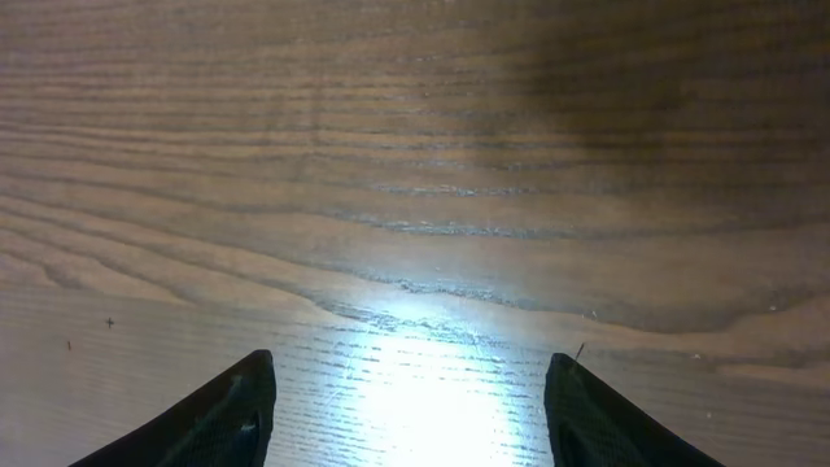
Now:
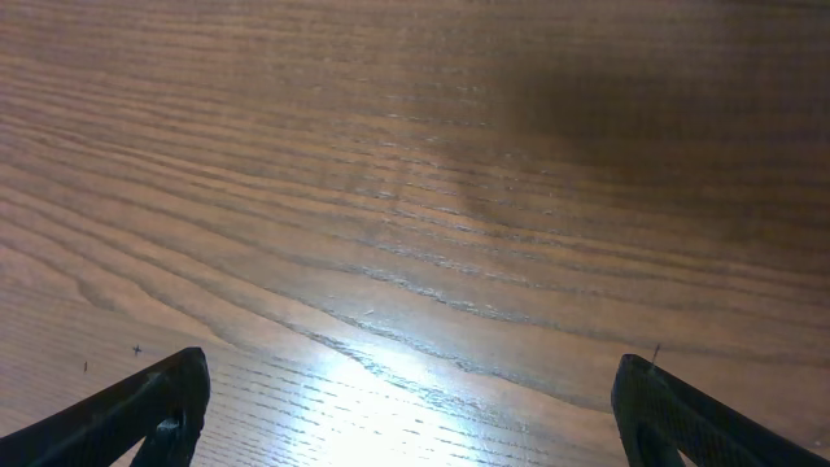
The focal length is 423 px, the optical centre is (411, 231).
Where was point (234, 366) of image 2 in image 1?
[199, 323]
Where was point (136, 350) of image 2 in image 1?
[109, 323]
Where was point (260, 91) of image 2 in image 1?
[166, 42]
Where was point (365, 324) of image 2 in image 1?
[309, 261]
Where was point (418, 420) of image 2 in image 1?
[375, 348]
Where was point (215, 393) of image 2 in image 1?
[187, 351]
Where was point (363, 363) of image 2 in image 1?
[314, 300]
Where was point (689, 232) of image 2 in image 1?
[617, 108]
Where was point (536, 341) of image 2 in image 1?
[476, 251]
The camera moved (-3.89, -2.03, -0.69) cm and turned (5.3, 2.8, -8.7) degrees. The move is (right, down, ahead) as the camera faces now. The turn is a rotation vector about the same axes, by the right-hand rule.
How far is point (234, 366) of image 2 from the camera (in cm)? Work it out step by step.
Same point in image 1: (199, 323)
Lens distortion: small
With the camera's turn undone = (199, 323) rotated by (-5.3, -2.8, 8.7) degrees = (152, 331)
Disparity in x = 152 - 234 = -82 px
Pixels from centre = 152 - 411 = -259 px
Depth = (focal length * move right - pixels from centre * move ahead) / disparity = (423 * (-3.89) - (-259) * (-0.69)) / (-82) = (-1645.47 - 178.71) / (-82) = -1824.18 / (-82) = 22.2 cm
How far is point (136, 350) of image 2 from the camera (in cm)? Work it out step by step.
Same point in image 1: (109, 323)
Lens distortion: small
With the camera's turn undone = (109, 323) rotated by (-5.3, -2.8, 8.7) degrees = (56, 317)
Disparity in x = 56 - 136 = -80 px
Pixels from centre = 56 - 411 = -355 px
Depth = (focal length * move right - pixels from centre * move ahead) / disparity = (423 * (-3.89) - (-355) * (-0.69)) / (-80) = (-1645.47 - 244.95) / (-80) = -1890.42 / (-80) = 23.6 cm
